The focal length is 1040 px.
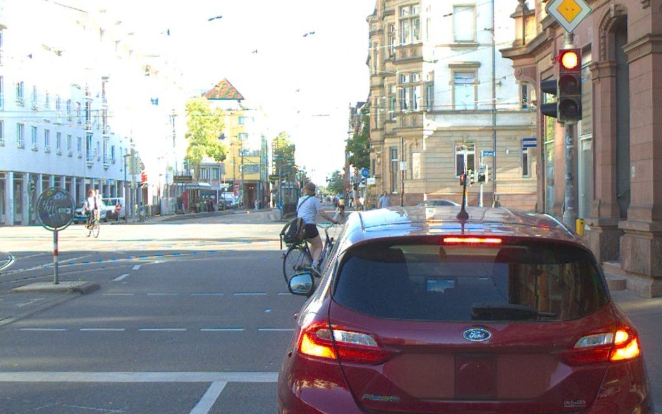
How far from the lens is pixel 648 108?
14.5 m

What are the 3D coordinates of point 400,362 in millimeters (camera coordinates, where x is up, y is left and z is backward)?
(-611, -288, -4261)

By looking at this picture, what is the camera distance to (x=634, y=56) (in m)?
15.2

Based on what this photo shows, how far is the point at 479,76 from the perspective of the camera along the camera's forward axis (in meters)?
62.2

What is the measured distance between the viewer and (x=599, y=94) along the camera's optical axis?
683 inches

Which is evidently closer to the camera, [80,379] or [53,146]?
[80,379]

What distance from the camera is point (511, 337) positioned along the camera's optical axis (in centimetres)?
418

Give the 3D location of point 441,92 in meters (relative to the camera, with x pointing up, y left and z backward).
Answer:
(6.62, -6.68, -62.52)

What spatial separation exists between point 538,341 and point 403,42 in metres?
60.4

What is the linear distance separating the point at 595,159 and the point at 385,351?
14.2 metres

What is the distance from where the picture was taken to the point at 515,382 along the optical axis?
4163 millimetres

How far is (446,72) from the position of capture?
205 ft

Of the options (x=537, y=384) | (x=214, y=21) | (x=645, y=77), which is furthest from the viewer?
(x=214, y=21)

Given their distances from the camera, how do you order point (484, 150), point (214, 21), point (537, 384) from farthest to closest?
point (484, 150) > point (214, 21) > point (537, 384)

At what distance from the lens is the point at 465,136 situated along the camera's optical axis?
62341 mm

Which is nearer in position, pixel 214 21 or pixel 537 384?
pixel 537 384

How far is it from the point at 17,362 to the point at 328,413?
645cm

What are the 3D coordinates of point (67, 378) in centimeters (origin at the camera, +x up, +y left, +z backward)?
(-139, 223, -902)

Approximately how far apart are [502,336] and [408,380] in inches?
16.6

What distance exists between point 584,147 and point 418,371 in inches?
634

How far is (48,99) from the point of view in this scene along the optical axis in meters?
79.5

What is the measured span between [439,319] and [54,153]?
7932 cm

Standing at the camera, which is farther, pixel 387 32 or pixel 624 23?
pixel 387 32
